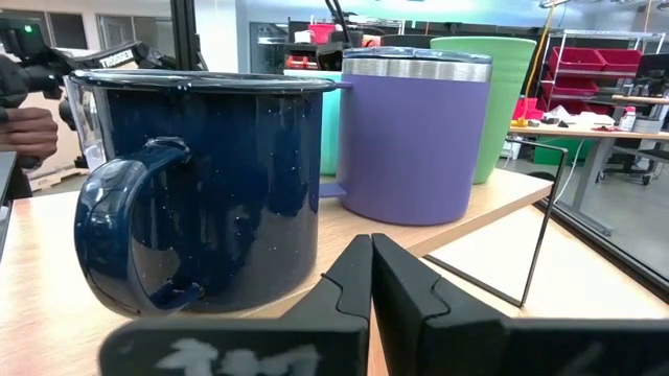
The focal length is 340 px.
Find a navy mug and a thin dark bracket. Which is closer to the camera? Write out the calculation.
Navy mug: at (195, 224), depth ≈ 11.5 cm
Thin dark bracket: at (465, 276), depth ≈ 42.5 cm
Depths: 11.5 < 42.5
Closer: navy mug
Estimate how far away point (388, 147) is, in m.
0.198
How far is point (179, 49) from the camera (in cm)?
67.6
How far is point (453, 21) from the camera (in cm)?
471.3
